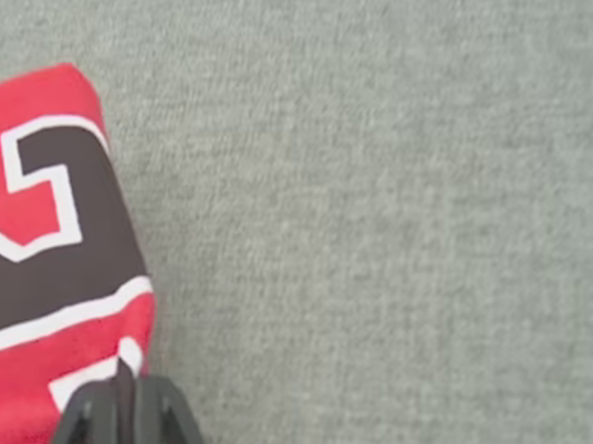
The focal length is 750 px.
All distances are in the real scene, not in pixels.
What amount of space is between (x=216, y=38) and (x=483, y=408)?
0.10 m

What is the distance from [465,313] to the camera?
0.13m

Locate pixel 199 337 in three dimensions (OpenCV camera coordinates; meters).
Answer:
(-0.017, 0.021, 0.134)

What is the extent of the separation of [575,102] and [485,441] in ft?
0.23

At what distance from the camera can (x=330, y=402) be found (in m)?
0.12

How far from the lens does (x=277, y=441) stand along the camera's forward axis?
121 mm

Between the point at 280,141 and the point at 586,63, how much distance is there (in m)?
0.06

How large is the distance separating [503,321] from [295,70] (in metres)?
0.07

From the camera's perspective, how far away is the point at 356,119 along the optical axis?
162 millimetres

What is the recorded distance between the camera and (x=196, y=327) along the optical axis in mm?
135

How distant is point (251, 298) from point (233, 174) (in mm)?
30

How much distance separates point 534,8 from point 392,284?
2.86 inches

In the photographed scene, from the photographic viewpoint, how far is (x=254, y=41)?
18.1 centimetres

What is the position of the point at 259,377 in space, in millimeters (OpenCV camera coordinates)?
(-6, 26, 128)

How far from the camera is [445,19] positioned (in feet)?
0.58

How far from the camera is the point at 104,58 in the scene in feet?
0.61

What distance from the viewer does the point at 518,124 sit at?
157mm

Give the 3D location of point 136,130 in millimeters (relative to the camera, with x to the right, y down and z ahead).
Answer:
(-35, -20, 167)
